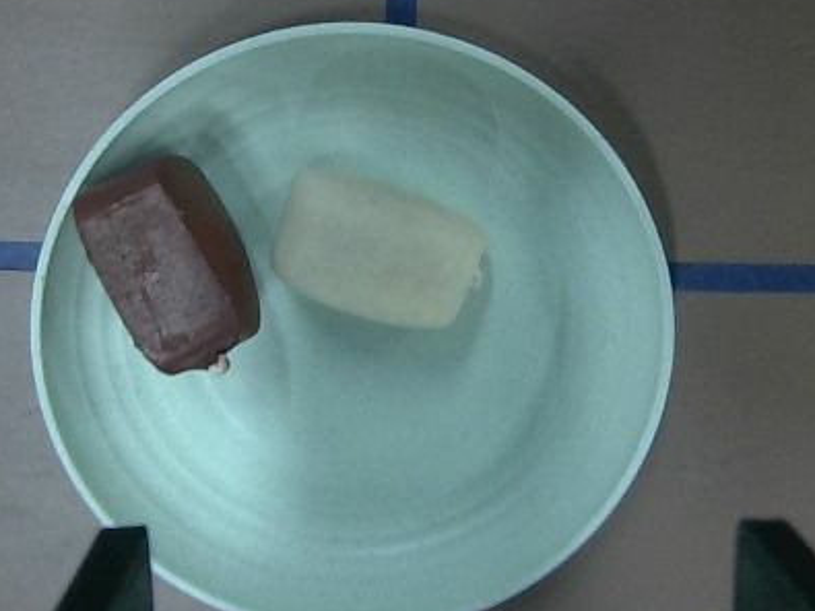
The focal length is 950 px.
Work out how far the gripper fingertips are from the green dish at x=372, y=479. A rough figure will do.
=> The gap is 0.17 meters.
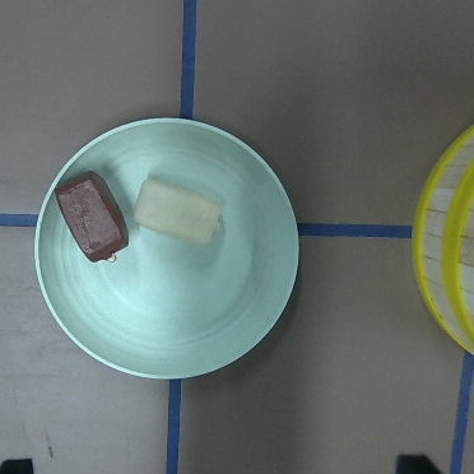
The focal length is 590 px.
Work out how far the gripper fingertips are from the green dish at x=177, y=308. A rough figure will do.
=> The gap is 0.32 meters.
